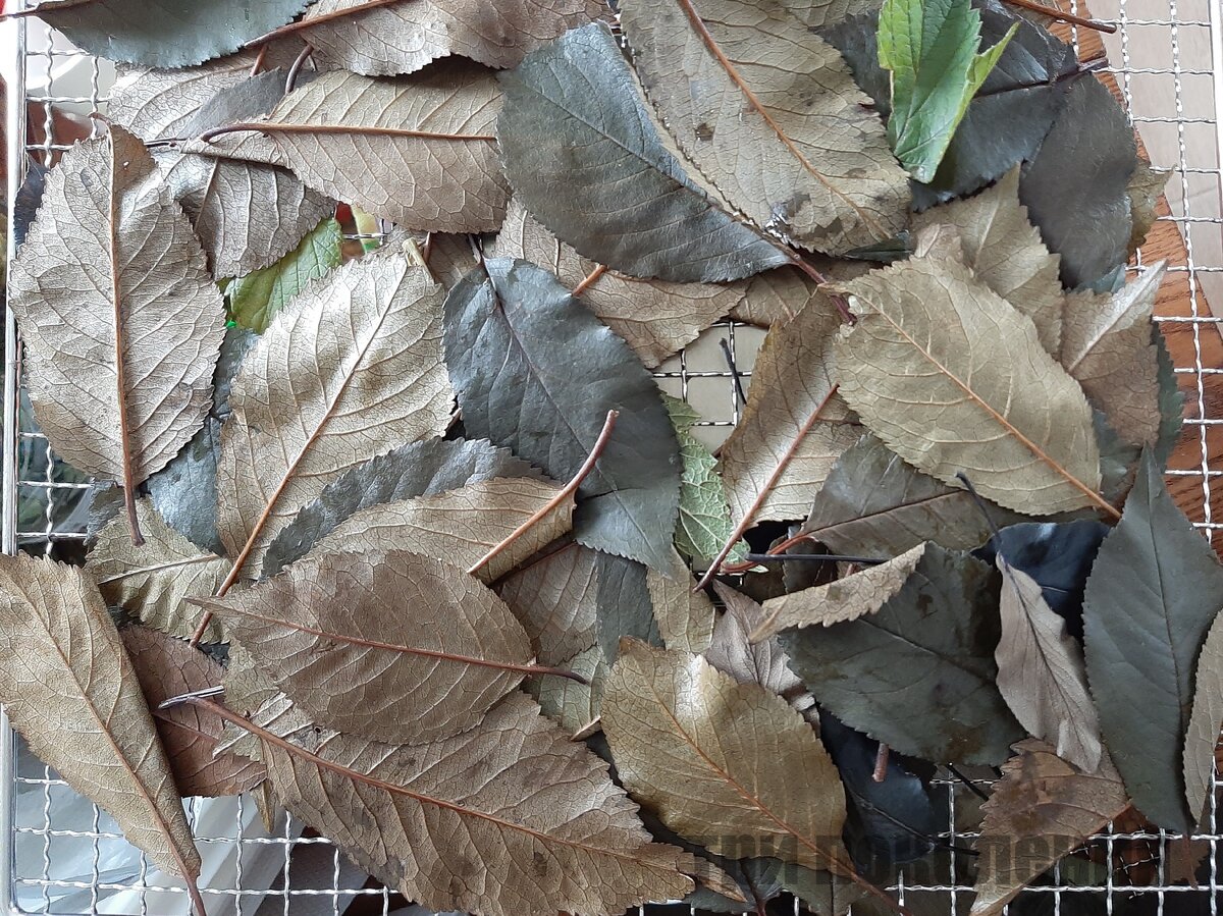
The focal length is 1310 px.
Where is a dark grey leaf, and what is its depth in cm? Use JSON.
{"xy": [567, 403], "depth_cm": 30.3}
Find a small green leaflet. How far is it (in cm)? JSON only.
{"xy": [699, 493], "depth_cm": 30.4}
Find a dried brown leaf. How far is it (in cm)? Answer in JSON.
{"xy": [483, 818], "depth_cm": 30.2}
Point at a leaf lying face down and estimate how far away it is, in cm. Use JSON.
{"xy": [116, 315], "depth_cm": 31.7}
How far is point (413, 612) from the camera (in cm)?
29.7
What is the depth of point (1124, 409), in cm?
29.8
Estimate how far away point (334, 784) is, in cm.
30.4
